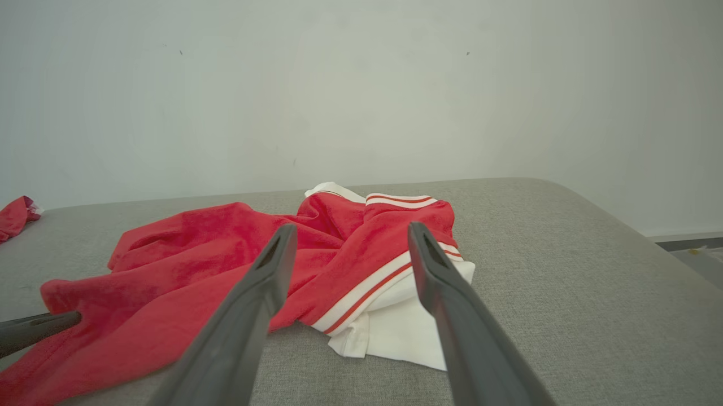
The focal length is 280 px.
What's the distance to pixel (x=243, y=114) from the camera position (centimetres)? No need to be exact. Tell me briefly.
Somewhere near 60 cm.
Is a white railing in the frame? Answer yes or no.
no
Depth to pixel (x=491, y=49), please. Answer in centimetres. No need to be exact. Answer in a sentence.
It's about 54 cm away.
